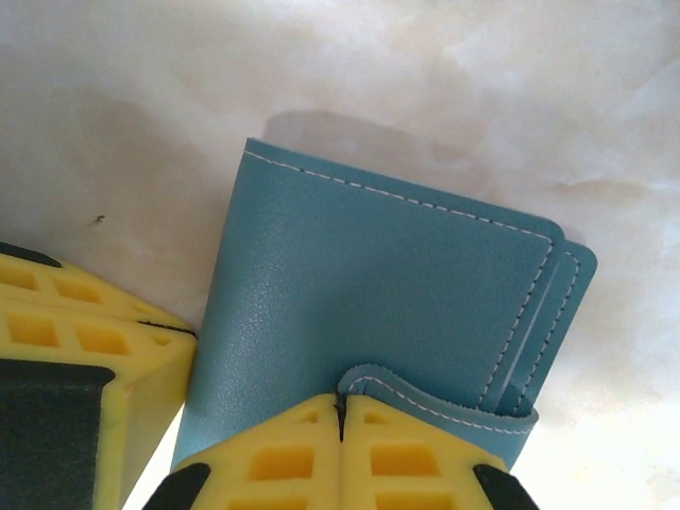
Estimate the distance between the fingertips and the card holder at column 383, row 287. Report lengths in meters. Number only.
0.031
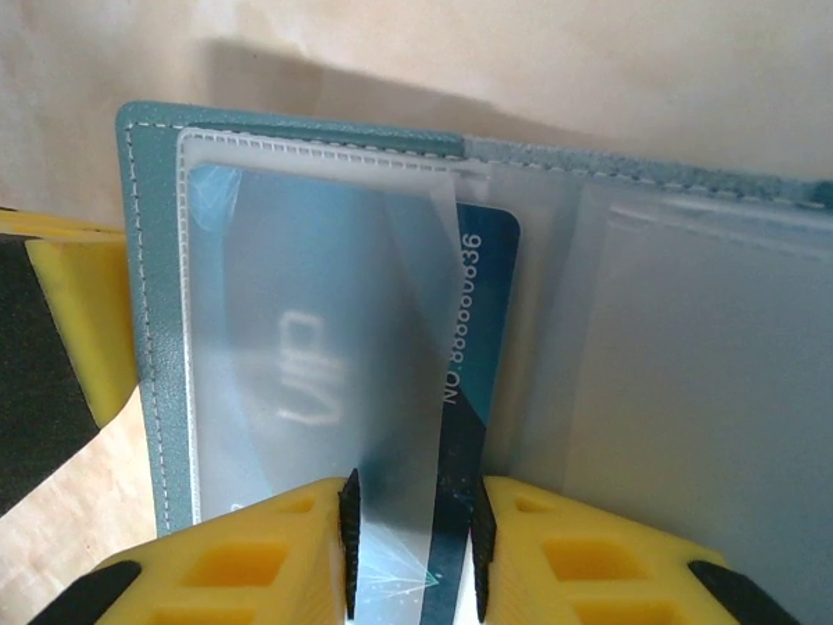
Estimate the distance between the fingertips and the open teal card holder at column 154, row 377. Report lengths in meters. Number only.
0.055
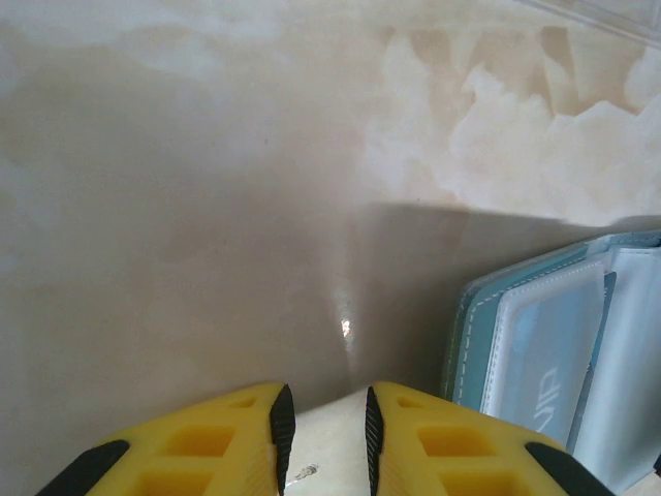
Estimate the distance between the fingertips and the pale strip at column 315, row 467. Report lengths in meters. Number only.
0.021
